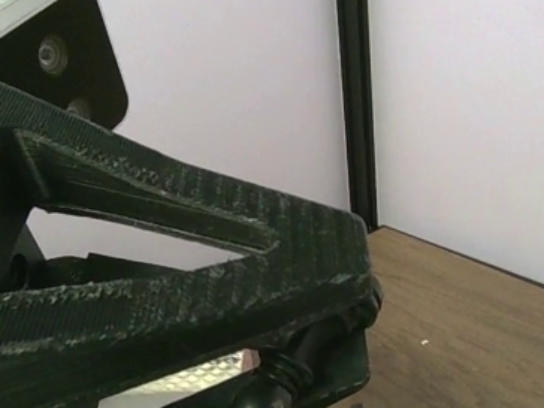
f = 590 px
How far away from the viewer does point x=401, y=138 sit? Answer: I'd say 795 millimetres.
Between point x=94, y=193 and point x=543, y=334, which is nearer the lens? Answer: The nearer one is point x=94, y=193.
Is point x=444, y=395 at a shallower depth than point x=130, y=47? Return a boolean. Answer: true
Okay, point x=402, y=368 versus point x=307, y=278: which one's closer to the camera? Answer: That would be point x=307, y=278.
